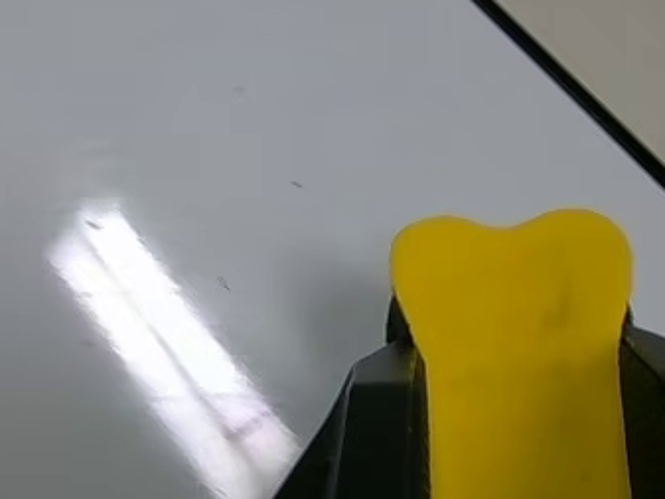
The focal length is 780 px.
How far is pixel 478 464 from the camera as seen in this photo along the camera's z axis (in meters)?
0.08

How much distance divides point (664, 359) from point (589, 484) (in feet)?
0.05

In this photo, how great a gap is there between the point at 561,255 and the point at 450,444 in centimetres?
3.0

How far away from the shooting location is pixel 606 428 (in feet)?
0.27

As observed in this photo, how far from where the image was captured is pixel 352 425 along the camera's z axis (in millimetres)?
77

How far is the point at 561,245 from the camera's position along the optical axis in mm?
99

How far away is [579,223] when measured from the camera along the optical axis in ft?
0.33

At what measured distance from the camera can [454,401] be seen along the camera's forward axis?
8.9 centimetres

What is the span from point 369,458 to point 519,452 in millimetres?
22

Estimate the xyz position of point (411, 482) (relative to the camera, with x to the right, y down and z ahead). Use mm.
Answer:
(7, 20, 67)

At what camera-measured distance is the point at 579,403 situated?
86 millimetres

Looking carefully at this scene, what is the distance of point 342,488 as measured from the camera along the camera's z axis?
0.07 metres

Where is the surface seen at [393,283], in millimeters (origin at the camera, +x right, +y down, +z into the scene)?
(8, 4, 102)

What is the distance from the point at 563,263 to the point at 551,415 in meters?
0.02

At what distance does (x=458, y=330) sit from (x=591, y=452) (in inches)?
0.86

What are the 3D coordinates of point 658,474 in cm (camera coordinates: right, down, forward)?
(3.1, 2.2, 7.0)

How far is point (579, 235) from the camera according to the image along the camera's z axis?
100mm
